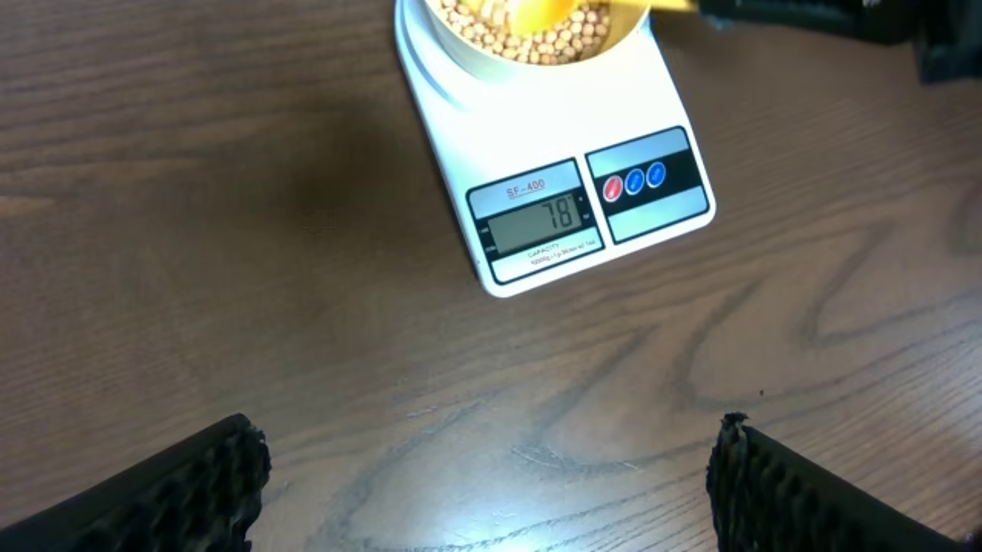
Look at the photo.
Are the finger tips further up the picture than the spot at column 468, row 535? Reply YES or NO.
YES.
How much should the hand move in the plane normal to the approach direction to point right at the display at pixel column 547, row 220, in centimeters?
2.9 cm to the right / 2.2 cm down.
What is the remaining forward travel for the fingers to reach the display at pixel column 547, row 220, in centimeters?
19.3 cm.
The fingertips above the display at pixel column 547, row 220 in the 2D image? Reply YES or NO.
NO.
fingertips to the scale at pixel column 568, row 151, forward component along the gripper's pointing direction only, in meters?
0.214 m.
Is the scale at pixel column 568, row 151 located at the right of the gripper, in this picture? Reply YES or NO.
YES.
